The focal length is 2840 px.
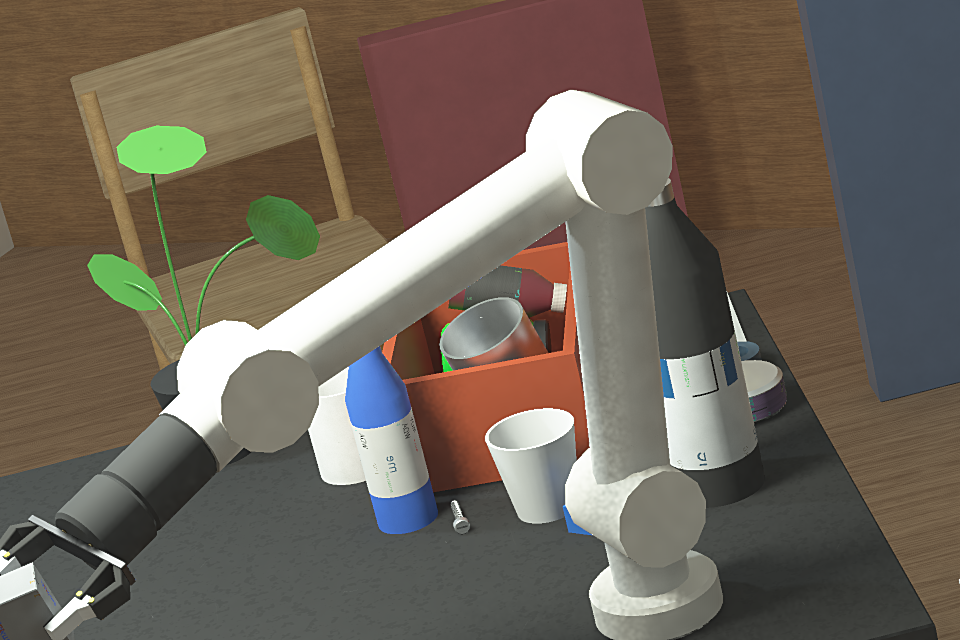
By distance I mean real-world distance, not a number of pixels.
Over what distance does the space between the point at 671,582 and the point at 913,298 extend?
251.1cm

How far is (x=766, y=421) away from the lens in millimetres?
2799

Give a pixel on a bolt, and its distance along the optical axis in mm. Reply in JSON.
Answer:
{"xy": [460, 520], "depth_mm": 2715}

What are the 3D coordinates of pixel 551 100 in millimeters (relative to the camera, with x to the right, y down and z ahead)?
(59, -183, 2365)

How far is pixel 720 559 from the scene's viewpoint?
255.8cm

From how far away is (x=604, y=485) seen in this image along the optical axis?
2422mm

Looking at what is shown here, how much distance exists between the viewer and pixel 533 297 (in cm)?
291.9

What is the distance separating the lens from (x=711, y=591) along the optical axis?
245.2 cm

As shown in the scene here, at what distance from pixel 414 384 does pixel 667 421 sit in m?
0.273

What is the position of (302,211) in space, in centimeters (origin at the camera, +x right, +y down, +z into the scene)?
(-18.3, -11.2, 293.1)

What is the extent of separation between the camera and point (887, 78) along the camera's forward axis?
4.731 meters

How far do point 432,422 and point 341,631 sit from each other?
0.906ft

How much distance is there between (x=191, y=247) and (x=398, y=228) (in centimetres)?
54.7

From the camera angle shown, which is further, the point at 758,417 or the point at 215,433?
the point at 758,417

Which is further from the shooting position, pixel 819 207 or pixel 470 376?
pixel 819 207

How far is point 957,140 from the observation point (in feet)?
15.696

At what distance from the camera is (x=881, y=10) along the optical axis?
4.687m

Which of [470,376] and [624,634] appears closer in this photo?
[624,634]
